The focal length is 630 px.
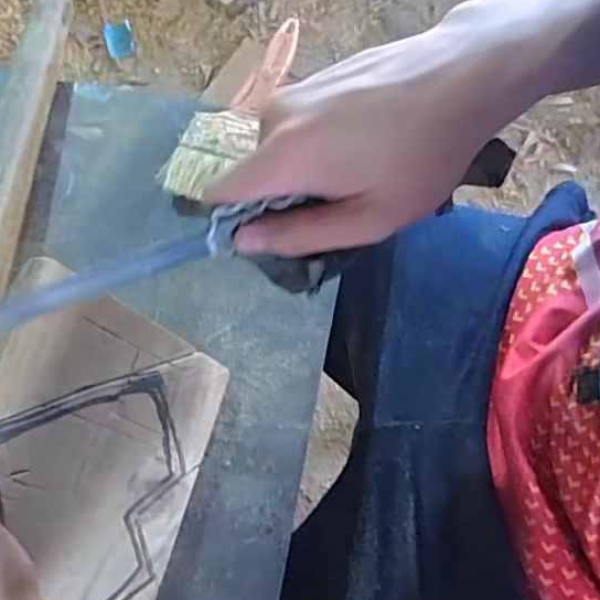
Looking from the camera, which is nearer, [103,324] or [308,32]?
[103,324]

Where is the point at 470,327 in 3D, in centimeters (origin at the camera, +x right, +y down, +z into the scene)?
(12.4, 2.2, 46.6)

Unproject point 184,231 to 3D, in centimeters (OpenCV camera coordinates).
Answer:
(-8.6, -4.8, 46.2)

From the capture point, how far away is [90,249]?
0.45 metres

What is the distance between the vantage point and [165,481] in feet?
1.18

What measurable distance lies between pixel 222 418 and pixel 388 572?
0.499 ft

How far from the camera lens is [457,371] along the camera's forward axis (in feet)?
1.48

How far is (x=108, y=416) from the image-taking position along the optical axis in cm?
33.3

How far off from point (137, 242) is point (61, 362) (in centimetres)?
15.6

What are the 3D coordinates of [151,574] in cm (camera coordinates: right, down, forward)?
(-8.5, 15.8, 34.8)

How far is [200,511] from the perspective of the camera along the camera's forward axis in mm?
383

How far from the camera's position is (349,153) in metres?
0.26

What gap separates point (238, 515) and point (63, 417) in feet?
0.43

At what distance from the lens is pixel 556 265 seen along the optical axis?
45.7cm

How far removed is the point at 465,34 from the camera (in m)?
0.27

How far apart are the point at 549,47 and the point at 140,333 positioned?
0.24 meters

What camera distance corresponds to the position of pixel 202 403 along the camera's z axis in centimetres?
38.7

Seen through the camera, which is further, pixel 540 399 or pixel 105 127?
pixel 105 127

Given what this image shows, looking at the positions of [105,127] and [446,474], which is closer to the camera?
[446,474]

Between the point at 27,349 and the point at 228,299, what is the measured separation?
0.542 ft

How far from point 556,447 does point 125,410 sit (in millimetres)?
258

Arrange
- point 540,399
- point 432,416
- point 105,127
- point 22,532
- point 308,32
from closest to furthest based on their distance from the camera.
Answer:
point 22,532 < point 540,399 < point 432,416 < point 105,127 < point 308,32

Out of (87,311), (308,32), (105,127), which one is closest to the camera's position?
(87,311)
